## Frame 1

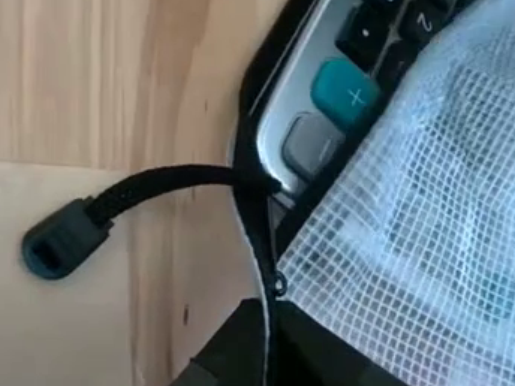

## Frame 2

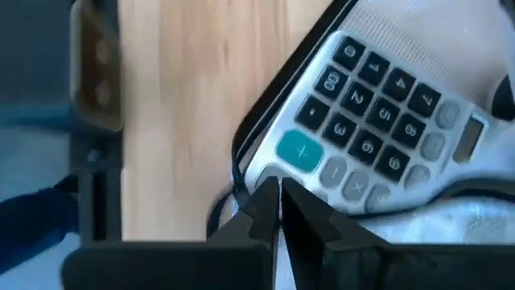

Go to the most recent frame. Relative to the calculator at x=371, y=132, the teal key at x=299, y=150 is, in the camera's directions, 4 centimeters to the left, 1 centimeter down and 0 centimeters back.
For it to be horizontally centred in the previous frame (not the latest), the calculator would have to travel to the left.
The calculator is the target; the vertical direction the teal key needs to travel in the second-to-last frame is up.
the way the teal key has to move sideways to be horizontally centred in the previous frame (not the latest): left.
